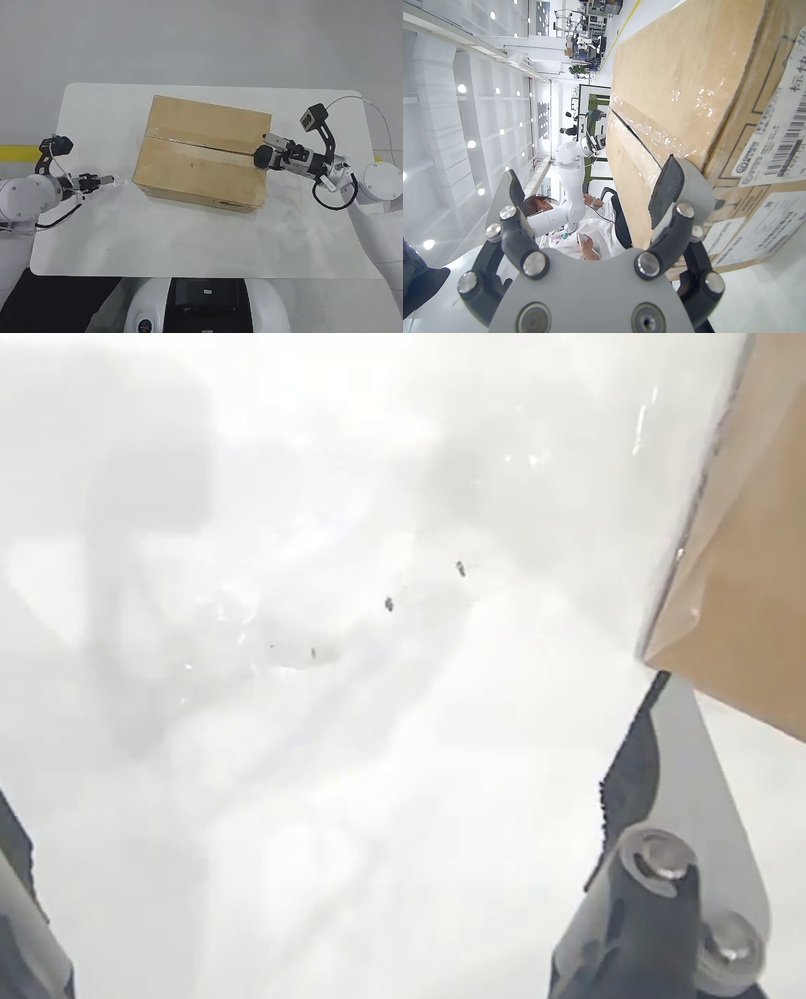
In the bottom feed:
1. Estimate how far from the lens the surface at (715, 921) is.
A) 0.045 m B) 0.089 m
B
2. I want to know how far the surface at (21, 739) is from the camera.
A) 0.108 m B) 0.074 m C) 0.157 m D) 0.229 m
C
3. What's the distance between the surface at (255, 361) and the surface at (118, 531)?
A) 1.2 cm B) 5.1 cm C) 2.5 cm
B
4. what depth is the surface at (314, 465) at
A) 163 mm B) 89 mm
A
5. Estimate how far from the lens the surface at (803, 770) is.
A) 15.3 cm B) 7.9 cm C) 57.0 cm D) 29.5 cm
D
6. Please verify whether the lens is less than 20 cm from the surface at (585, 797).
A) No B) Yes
A
